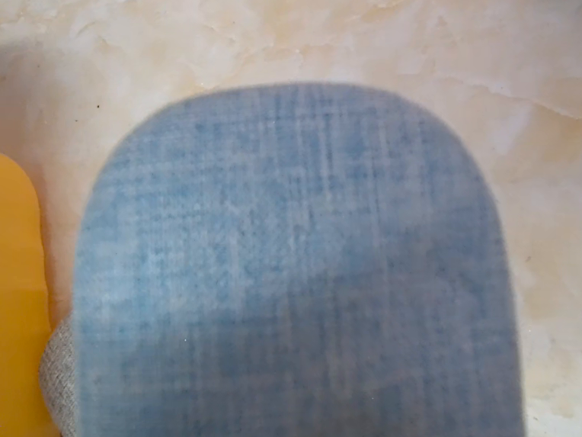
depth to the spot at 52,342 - 0.274 m
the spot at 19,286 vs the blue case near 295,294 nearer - the blue case near 295,294
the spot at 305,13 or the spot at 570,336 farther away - the spot at 305,13
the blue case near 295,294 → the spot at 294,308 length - 0.002 m
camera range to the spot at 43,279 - 0.307 m
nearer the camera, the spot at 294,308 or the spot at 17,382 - the spot at 294,308
